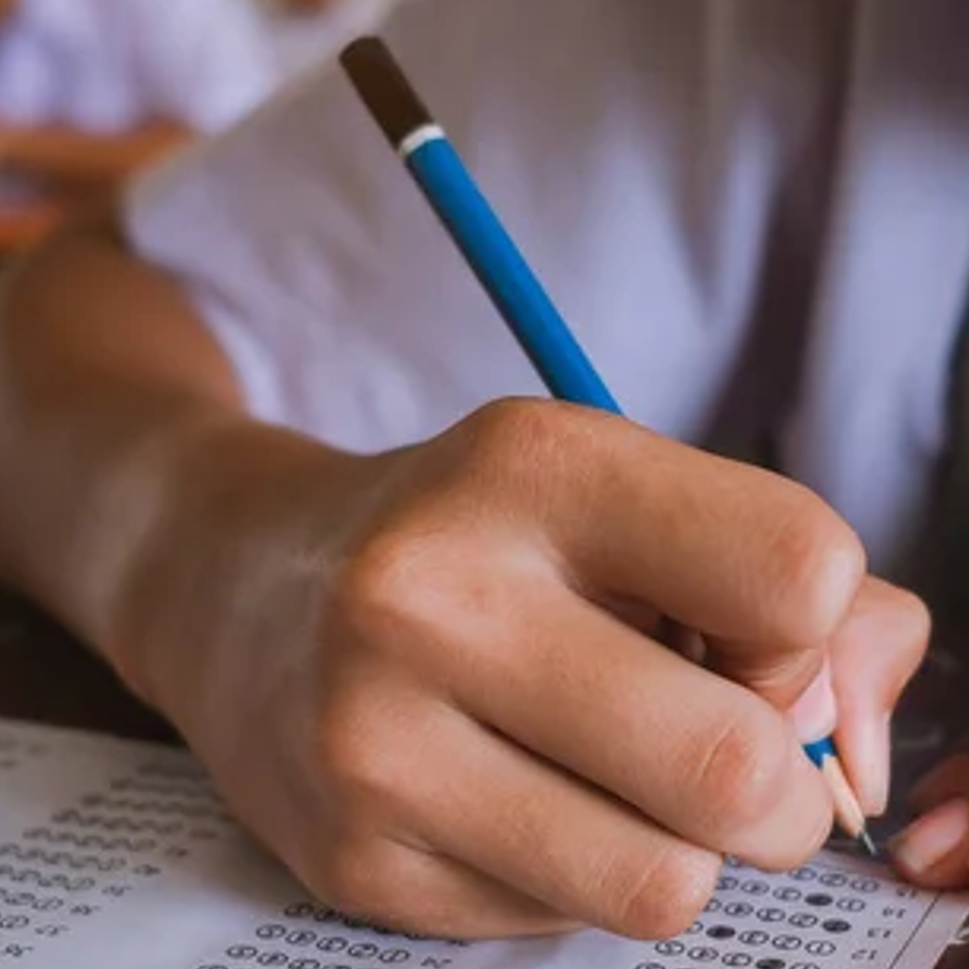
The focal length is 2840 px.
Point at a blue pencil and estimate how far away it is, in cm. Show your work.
Position in the image: (514, 286)
Opposite edges: (356, 45), (875, 850)
Size in pixels = √((875 - 356)² + (850 - 45)²) = 958 px
True size ≈ 14.5 cm
Distance from the camera = focal length · true size / size in pixels = 2840 · 14.5 / 958 = 43.0 cm
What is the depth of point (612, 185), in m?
0.583
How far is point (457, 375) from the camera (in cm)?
59.1
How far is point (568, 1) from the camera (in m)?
0.591
